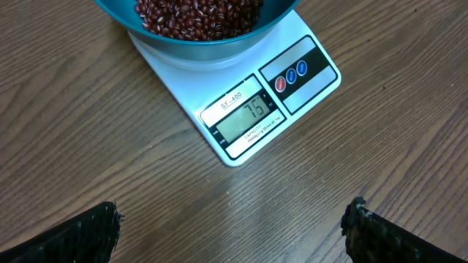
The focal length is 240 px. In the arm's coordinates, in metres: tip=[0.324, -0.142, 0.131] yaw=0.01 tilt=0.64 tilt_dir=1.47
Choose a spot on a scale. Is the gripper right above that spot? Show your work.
Scale: pixel (244, 94)
Spot straight below the gripper: (221, 191)
Gap right in the image: about 0.019 m
Gap up in the image: about 0.091 m
Image right, in the arm's axes = (cos(yaw), sin(yaw)) = (cos(0.01), sin(0.01)) = (1.000, 0.010)
Image up, in the arm's axes = (-sin(yaw), cos(yaw)) = (-0.010, 1.000)
Move = gap right * image right + gap up * image up = 0.019 * (1.000, 0.010) + 0.091 * (-0.010, 1.000) = (0.018, 0.091) m
Goal = tip + move = (0.324, -0.142) + (0.018, 0.091) = (0.342, -0.051) m
Length of the move = sqrt(0.018^2 + 0.091^2) = 0.093 m
Lined up (within 0.02 m)? 0.093 >= 0.02, so no
